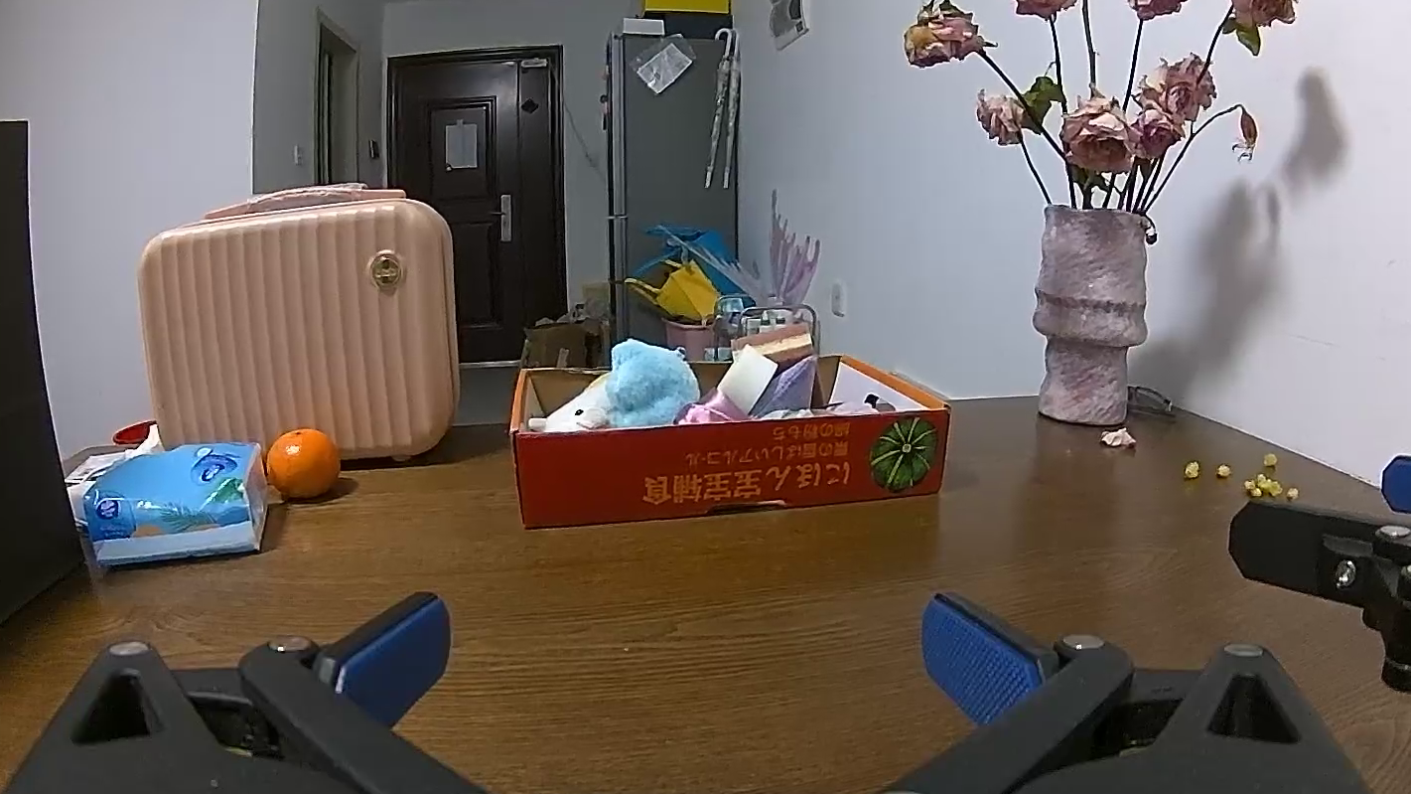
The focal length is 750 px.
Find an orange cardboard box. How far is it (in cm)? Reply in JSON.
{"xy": [612, 475], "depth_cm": 50.7}
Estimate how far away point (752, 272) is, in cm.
299.8
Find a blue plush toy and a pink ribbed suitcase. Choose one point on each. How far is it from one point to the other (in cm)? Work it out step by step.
Blue plush toy: at (650, 386), depth ≈ 55.3 cm
Pink ribbed suitcase: at (292, 309), depth ≈ 57.7 cm
Difference across the image ≈ 32.4 cm
Depth difference = 57.7 - 55.3 = 2.4 cm
Straight-line distance = √(difference across the image² + depth difference²) = √(32.4² + 2.4²) = 32.5 cm
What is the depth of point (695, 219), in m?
3.176
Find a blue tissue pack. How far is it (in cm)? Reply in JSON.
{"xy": [182, 503], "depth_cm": 42.2}
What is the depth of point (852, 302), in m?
2.010
